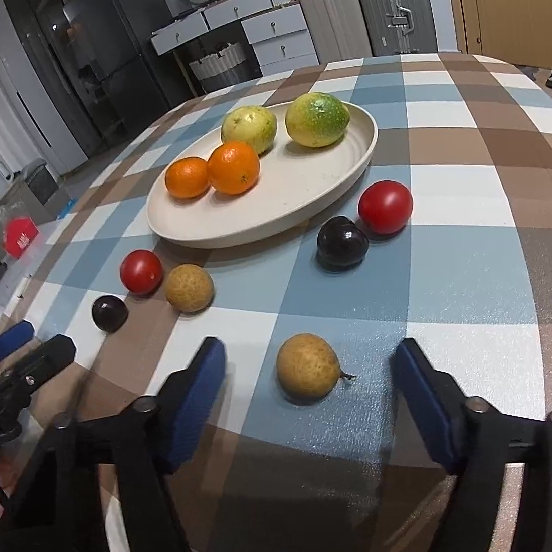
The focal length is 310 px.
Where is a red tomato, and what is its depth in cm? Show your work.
Location: (384, 204)
Endpoints: (370, 186), (403, 227)
Apparent size = √((403 − 370)² + (227 − 186)²) = 53 px
Actual size ≈ 2.9 cm
Distance from the camera = focal length × actual size / apparent size = 310 × 2.9 / 53 = 17.0 cm
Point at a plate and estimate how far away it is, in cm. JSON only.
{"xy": [301, 181], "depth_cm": 22.6}
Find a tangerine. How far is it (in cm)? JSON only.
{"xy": [234, 165], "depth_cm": 21.2}
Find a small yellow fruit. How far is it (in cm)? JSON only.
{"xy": [189, 285], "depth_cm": 15.9}
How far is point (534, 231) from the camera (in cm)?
14.6
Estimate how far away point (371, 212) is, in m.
0.161
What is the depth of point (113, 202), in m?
0.335
